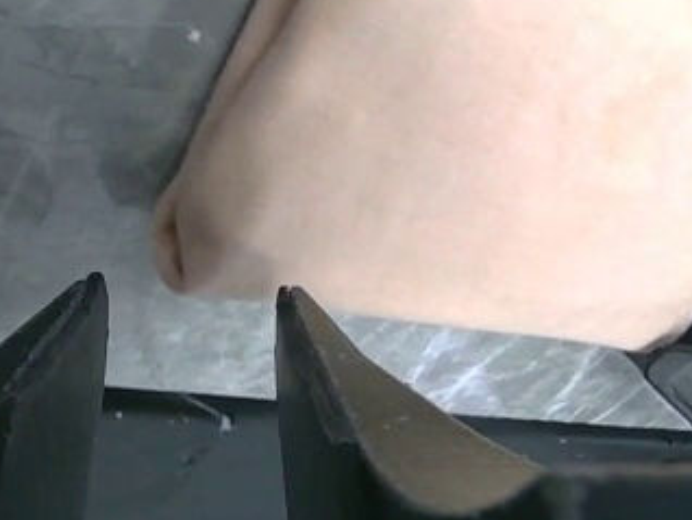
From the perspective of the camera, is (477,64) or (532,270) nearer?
(477,64)

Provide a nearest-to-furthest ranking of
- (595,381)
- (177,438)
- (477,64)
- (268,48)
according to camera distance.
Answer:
(268,48), (477,64), (177,438), (595,381)

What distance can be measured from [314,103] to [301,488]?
0.079 metres

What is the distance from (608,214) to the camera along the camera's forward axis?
9.18 inches

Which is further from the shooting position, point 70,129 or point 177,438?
point 177,438

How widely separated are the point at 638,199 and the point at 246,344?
11.1 cm

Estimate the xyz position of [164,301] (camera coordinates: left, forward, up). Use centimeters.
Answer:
(3.9, 18.0, -0.9)

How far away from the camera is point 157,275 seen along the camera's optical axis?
0.174 metres

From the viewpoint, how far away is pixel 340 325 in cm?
22.1

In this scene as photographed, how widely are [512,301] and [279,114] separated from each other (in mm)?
101

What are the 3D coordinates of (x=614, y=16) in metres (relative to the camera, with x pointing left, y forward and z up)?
(-0.059, 0.194, 0.054)

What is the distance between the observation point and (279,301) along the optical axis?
0.495 feet

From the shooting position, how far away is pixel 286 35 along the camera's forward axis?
0.492 feet

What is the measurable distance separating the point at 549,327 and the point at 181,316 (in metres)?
0.114

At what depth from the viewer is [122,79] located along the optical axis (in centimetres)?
14.0

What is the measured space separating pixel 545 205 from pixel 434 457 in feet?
0.473

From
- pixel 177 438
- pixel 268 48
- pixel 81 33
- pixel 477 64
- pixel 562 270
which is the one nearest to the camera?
pixel 81 33

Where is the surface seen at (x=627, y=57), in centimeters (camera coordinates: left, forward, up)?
(-6.4, 20.4, 4.7)

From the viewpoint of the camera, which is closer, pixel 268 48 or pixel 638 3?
pixel 268 48

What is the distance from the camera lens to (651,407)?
0.394m

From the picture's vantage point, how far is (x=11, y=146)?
0.445ft

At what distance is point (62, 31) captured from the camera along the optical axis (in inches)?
5.02
